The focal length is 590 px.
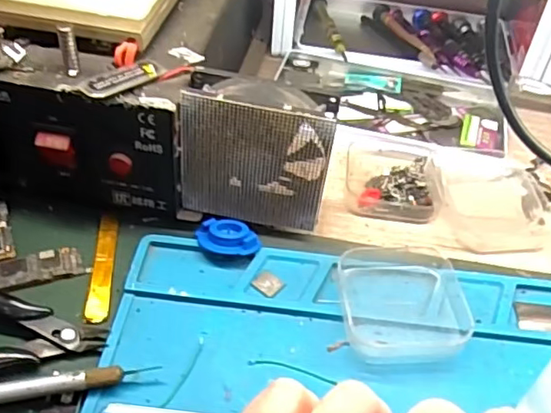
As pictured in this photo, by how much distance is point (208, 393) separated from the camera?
27.5cm

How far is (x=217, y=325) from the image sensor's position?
301 millimetres

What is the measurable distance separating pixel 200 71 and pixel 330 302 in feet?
0.466

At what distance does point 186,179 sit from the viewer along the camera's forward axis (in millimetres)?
333

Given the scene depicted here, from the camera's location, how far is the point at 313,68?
0.484m

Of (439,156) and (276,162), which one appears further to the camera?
(439,156)

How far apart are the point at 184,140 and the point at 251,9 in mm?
213

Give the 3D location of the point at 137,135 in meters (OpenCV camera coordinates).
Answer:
(-0.071, -0.037, 0.304)

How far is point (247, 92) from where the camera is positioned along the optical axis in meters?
0.299

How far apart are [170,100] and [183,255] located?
0.293 feet

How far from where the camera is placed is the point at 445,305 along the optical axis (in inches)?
12.39

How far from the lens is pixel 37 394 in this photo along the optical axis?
0.264m

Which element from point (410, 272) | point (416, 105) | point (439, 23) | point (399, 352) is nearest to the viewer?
point (399, 352)

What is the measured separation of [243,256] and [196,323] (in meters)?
0.049

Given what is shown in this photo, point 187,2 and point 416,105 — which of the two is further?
point 416,105

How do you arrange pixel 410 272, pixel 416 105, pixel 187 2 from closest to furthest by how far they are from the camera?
1. pixel 410 272
2. pixel 187 2
3. pixel 416 105

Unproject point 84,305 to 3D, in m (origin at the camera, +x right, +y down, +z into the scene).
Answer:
(-0.099, 0.051, 0.306)

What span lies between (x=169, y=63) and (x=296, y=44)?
19.7 centimetres

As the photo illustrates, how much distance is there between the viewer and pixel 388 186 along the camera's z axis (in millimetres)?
375

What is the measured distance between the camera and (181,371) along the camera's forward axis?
0.281 meters

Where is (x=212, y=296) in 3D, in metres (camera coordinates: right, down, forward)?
(-0.033, 0.048, 0.310)

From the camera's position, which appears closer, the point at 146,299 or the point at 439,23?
the point at 146,299

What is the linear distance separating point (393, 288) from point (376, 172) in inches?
4.22
